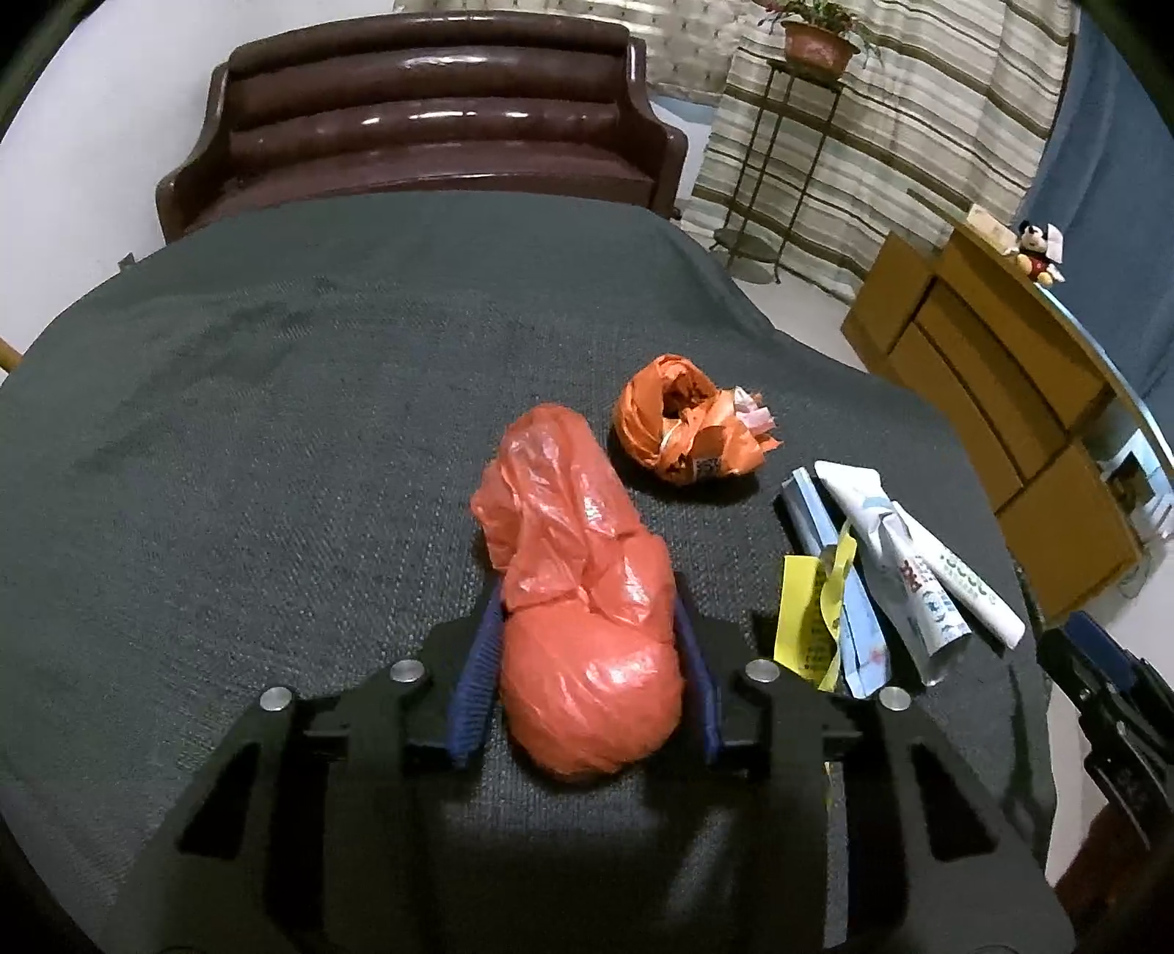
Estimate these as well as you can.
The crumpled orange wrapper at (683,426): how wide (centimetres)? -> I'd say 4cm.
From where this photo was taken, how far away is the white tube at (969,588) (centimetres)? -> Estimated at 14cm.
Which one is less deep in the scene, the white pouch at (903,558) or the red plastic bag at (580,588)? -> The red plastic bag is nearer the lens.
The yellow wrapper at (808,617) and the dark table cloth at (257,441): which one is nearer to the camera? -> Going with the yellow wrapper.
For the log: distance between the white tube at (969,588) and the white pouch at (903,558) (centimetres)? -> Close to 6cm.
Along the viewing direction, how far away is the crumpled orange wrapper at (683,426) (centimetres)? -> Close to 15cm.
